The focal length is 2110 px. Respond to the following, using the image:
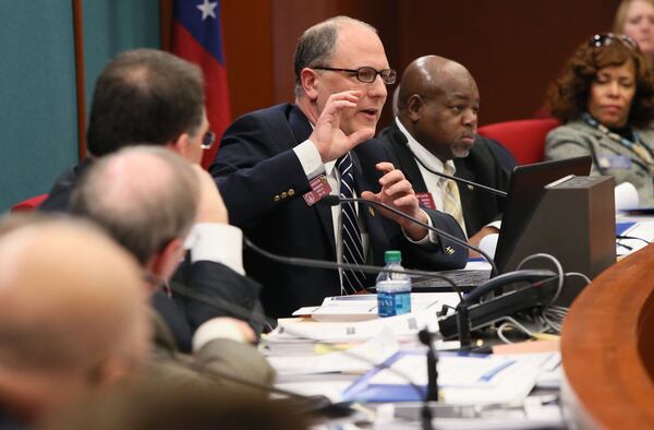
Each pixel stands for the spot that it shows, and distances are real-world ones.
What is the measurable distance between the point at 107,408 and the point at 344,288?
4.62 metres

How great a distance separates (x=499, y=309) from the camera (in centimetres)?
401

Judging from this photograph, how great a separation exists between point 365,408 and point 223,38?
24.7 feet

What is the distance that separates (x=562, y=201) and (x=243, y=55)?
612cm

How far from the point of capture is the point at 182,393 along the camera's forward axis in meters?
1.36

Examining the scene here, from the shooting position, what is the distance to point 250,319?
3.66 metres

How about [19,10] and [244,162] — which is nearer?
[244,162]

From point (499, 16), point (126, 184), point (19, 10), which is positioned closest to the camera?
point (126, 184)

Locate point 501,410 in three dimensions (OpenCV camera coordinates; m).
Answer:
(0.25, 0.28, 3.08)

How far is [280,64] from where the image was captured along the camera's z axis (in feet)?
34.9

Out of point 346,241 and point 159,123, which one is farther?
point 346,241

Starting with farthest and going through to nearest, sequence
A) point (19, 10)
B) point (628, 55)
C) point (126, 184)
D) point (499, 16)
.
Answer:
point (499, 16) > point (628, 55) > point (19, 10) > point (126, 184)

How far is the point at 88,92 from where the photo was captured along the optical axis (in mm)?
8472

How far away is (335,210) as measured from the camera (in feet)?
19.9

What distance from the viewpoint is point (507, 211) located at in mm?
4702

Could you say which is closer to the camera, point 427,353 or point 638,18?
point 427,353

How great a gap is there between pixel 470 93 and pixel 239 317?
4.67 meters

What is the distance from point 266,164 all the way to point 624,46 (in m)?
4.69

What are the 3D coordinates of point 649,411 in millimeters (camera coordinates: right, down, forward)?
(329, 201, 2160)

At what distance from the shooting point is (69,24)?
8.07 m

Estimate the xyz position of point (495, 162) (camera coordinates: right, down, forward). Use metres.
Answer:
(0.69, -0.22, 8.66)

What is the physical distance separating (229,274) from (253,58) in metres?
6.97

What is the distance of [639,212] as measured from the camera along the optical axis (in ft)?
27.2
